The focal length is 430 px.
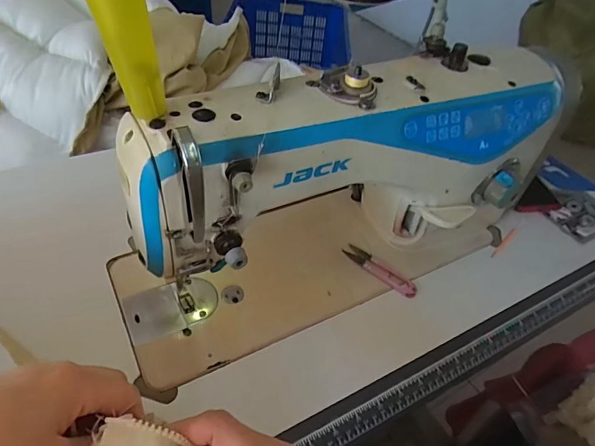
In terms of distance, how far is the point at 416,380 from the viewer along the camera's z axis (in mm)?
426

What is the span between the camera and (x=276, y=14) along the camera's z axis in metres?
2.206

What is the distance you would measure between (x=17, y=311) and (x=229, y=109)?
639 mm

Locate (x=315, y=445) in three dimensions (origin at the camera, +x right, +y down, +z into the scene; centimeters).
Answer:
(1.6, 19.8, 37.9)

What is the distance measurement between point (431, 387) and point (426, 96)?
0.288 meters

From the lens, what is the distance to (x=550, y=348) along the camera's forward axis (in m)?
0.699

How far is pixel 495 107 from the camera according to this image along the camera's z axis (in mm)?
419

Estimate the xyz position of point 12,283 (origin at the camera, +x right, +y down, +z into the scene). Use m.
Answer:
(-0.488, 0.104, 0.728)

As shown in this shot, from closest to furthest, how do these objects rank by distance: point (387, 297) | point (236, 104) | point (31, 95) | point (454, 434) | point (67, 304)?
point (236, 104)
point (387, 297)
point (31, 95)
point (67, 304)
point (454, 434)

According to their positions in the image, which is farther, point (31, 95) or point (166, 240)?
point (31, 95)

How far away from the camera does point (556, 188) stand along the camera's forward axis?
678mm

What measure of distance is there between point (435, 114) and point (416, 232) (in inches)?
6.73

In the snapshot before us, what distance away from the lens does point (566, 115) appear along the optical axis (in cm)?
51.6

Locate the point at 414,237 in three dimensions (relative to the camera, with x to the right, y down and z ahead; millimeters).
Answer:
(144, 18, 526)

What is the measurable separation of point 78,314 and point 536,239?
76.3 centimetres

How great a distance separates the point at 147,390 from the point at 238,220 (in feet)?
0.592

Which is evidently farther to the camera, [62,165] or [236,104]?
[62,165]

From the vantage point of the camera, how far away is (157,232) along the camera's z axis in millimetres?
340

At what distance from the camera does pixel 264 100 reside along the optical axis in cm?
34.9

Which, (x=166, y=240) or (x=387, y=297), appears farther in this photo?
(x=387, y=297)

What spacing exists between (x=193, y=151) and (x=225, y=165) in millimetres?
47

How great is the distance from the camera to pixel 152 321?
0.441 metres

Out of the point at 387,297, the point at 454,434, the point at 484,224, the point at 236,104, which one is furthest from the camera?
the point at 454,434
